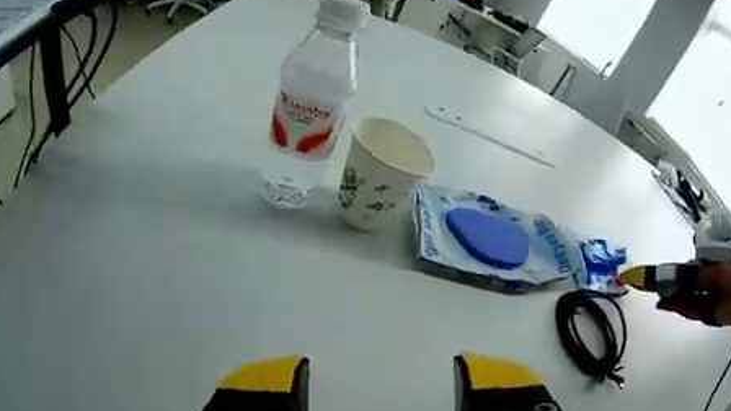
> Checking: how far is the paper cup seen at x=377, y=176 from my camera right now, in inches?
approximately 10.2 in
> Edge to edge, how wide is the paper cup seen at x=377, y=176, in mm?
approximately 60 mm
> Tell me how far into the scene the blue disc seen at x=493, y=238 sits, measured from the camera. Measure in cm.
approximately 35.3 cm
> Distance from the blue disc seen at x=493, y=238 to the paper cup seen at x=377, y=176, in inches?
approximately 6.5 in
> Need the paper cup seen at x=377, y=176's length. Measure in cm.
approximately 9.5 cm
